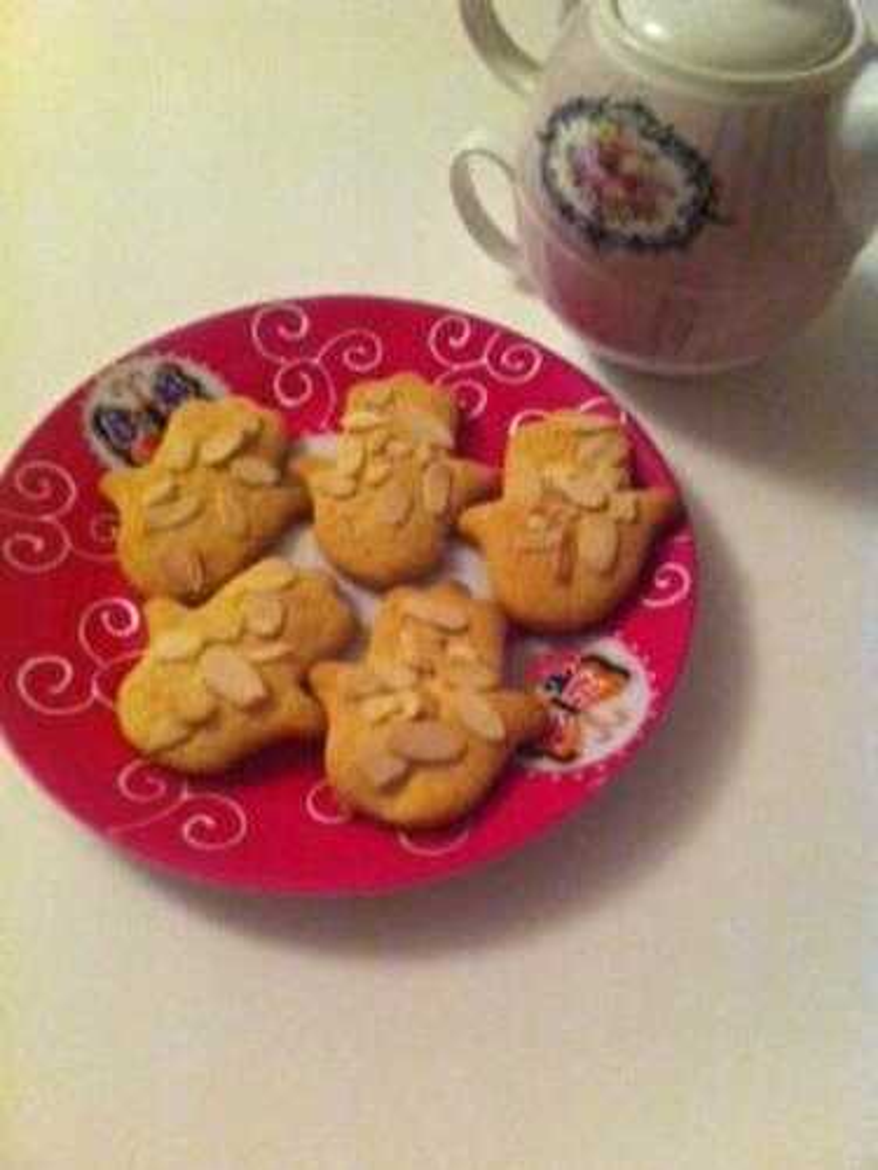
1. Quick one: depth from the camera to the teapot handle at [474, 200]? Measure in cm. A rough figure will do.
Looks like 71 cm.
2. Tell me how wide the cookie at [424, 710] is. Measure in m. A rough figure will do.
Approximately 0.06 m.
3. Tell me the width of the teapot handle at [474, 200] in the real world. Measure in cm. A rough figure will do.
Somewhere near 2 cm.
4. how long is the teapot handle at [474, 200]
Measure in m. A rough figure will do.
About 0.05 m.
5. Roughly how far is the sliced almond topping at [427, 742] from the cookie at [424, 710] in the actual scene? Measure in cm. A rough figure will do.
It comes to 1 cm.
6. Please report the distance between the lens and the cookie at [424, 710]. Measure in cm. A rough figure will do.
The camera is 59 cm from the cookie at [424, 710].
